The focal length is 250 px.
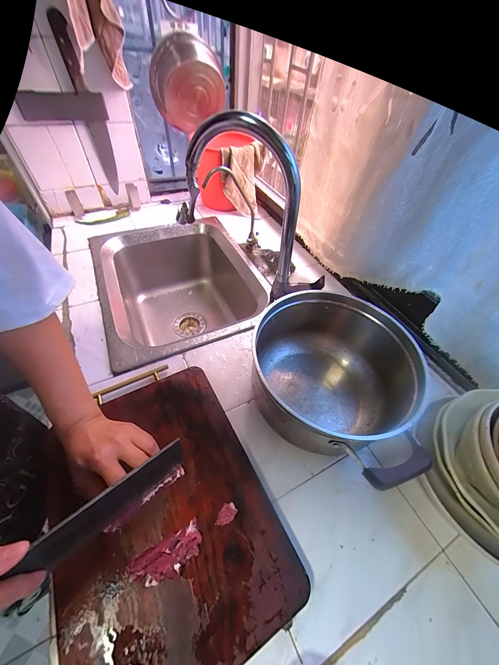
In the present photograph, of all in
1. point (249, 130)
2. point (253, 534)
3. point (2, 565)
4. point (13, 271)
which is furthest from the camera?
point (249, 130)

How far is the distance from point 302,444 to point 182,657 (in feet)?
0.80

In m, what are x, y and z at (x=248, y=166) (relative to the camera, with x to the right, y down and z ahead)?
(-0.002, -0.515, 0.759)

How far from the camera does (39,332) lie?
12.68 inches

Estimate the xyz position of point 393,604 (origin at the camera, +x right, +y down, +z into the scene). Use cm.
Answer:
(17.4, 32.9, 29.7)

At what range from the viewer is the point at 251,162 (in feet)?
2.51

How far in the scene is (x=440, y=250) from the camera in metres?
0.45

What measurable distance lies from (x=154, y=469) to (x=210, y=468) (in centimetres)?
9.1

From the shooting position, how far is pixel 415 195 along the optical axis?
1.367 feet

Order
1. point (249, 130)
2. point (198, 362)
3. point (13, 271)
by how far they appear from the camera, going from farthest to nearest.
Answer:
point (198, 362) > point (249, 130) > point (13, 271)

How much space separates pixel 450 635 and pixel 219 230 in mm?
899

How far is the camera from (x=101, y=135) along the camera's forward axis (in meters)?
0.69

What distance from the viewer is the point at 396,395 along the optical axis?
0.41m

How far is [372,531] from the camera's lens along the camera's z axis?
1.117ft

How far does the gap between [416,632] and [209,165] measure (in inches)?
41.18

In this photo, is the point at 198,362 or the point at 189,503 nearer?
the point at 189,503

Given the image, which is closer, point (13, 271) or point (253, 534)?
point (13, 271)

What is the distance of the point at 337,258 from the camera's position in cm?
60.9

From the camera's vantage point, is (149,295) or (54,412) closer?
(54,412)

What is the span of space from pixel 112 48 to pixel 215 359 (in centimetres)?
76.0

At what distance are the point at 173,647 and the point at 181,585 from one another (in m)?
0.04

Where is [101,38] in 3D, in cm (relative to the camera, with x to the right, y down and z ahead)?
(-33.6, -66.9, 55.8)

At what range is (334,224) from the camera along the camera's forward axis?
56.9 cm
